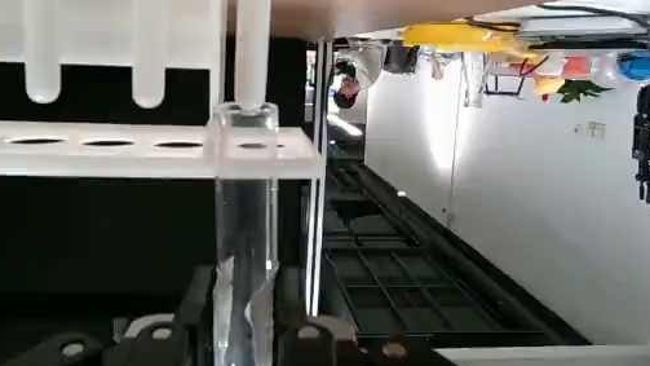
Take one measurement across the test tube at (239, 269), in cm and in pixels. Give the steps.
True size: about 1.6 cm
Edge pixels: (217, 269), (277, 269)
Size in pixels = 277 - 217 = 60 px
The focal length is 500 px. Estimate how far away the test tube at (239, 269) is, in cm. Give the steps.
Distance from the camera = focal length * true size / size in pixels = 500 * 1.6 / 60 = 13.3 cm
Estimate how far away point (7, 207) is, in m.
1.35
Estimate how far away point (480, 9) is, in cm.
50.9
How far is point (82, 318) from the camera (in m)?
1.42
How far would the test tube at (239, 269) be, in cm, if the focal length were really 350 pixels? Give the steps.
Distance from the camera = focal length * true size / size in pixels = 350 * 1.6 / 60 = 9.3 cm
